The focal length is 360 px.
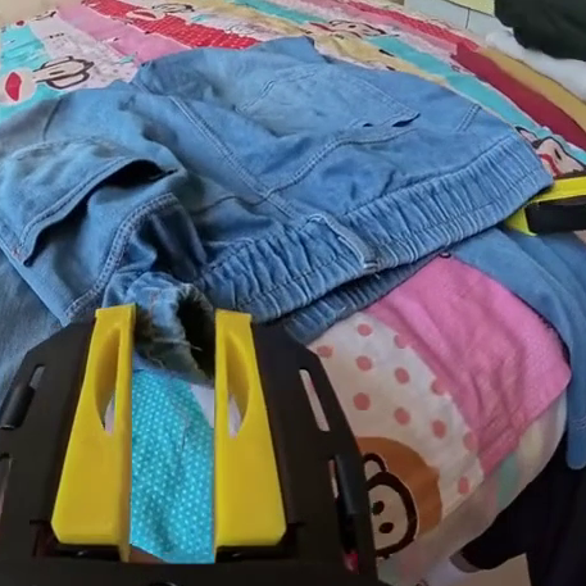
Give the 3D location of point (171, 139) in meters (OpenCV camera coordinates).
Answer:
(-0.090, -0.125, 0.264)

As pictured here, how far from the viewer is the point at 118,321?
0.10 meters

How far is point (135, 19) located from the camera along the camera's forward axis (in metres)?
0.70

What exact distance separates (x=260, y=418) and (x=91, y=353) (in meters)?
0.05

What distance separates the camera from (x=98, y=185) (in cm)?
19.5

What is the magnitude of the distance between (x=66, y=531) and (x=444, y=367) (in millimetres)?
185

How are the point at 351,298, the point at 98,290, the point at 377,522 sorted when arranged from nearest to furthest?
the point at 377,522
the point at 98,290
the point at 351,298

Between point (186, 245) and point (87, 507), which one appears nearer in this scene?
point (87, 507)

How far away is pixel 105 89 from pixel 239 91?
14.8cm

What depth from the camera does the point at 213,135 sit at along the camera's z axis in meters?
0.27

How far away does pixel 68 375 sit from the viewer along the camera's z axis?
0.08 metres

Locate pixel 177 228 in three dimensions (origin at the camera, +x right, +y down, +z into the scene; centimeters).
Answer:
(-6.3, -3.7, 19.4)

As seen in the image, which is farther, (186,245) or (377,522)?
(186,245)

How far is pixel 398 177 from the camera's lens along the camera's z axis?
0.869ft

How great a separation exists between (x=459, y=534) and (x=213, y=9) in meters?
1.06

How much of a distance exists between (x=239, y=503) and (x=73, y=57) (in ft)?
2.37

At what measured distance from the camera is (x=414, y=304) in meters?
0.21

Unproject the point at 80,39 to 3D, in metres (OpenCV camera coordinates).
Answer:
(-0.415, -0.580, 0.591)

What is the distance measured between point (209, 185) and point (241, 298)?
3.79 inches

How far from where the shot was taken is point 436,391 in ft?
0.58

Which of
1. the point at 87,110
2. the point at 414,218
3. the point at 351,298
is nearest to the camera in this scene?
the point at 351,298

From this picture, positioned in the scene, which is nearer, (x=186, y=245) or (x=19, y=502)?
(x=19, y=502)

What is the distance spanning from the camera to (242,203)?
232mm
